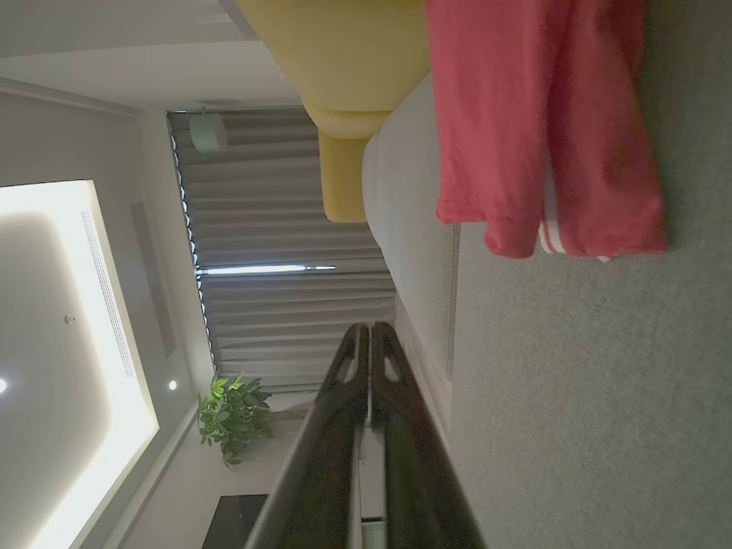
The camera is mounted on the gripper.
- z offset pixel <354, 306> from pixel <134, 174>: 68 cm
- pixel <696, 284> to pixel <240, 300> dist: 400 cm
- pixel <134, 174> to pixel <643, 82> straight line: 383 cm
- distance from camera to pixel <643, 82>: 14 cm
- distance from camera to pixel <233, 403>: 332 cm
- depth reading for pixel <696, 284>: 12 cm
